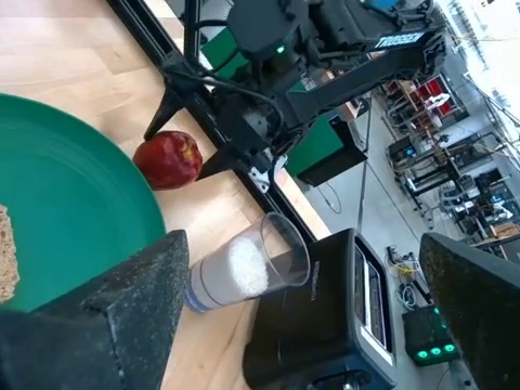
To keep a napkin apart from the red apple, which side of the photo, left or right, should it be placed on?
right

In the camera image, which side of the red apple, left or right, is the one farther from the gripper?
left

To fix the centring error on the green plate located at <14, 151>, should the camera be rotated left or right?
left

